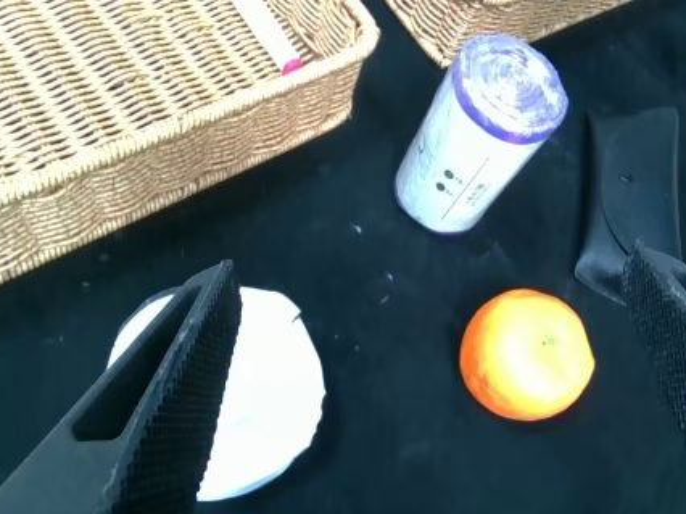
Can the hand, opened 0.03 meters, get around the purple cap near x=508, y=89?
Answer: No.
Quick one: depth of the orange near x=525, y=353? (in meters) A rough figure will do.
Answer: Roughly 0.28 meters.
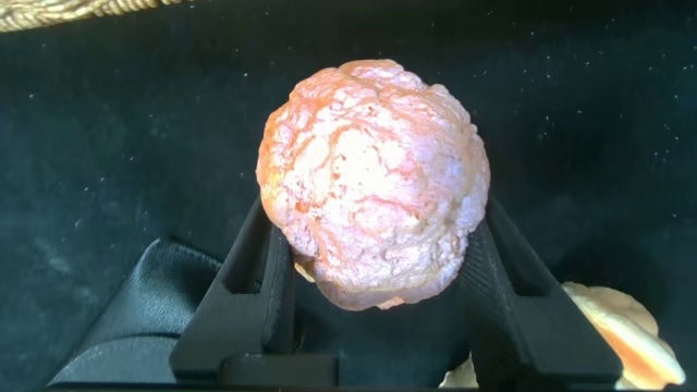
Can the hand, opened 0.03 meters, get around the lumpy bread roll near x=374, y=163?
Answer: No.
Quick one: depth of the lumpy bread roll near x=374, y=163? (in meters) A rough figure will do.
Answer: Roughly 0.08 meters.
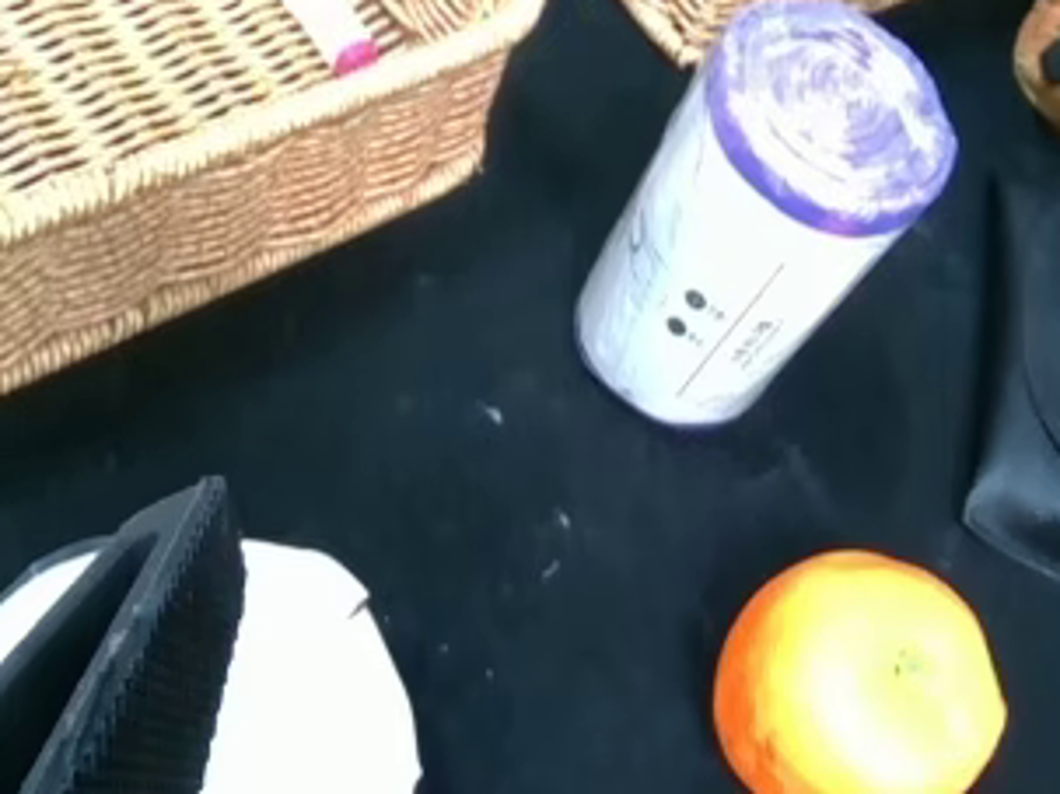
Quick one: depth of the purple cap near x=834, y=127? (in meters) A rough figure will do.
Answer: Roughly 0.26 meters.
